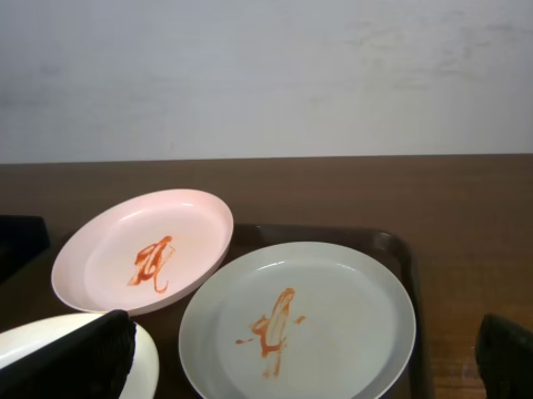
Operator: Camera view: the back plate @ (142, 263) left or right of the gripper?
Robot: left
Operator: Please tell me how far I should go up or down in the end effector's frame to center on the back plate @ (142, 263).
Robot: down by 6in
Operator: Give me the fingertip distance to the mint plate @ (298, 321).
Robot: around 9in
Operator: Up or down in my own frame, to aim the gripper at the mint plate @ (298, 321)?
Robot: down
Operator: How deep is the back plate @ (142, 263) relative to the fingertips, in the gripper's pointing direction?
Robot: around 10in
